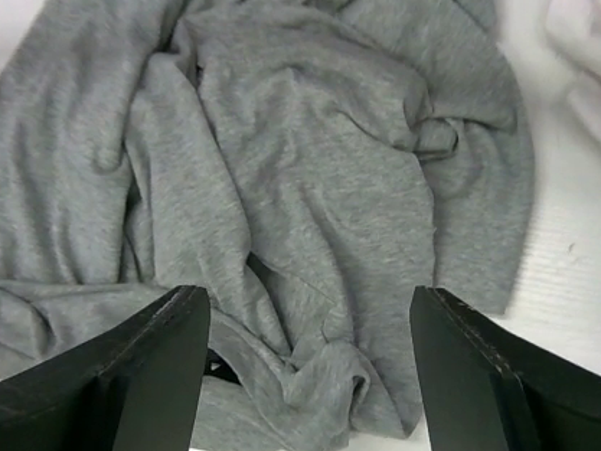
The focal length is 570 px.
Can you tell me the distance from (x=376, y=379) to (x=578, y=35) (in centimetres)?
22.6

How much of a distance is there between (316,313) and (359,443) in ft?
0.276

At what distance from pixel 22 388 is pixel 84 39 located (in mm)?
368

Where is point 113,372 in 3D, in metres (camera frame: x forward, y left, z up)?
(0.087, 0.029, -0.023)

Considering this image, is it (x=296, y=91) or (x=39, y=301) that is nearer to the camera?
(x=296, y=91)

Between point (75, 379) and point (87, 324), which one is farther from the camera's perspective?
point (87, 324)

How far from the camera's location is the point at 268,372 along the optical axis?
1.125 ft

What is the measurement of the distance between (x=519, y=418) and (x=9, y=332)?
37.1 cm

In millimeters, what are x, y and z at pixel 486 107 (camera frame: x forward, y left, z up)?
(333, -110, 70)

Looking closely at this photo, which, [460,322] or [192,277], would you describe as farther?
[192,277]

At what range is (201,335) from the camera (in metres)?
0.147

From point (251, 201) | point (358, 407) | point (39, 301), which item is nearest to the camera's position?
point (358, 407)

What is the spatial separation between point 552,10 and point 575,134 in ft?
0.239

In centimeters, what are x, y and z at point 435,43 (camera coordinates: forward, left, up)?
(33.7, -8.1, 10.9)

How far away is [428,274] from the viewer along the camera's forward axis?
335mm

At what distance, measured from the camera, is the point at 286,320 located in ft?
1.179

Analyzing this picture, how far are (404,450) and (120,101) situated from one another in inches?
10.83

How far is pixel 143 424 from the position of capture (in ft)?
0.323

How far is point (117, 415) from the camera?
0.086 meters

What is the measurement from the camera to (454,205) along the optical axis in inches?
13.54

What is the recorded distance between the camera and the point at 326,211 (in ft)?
1.123

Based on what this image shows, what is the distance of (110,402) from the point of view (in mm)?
84

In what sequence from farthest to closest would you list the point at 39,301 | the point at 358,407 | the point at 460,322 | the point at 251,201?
the point at 39,301, the point at 251,201, the point at 358,407, the point at 460,322
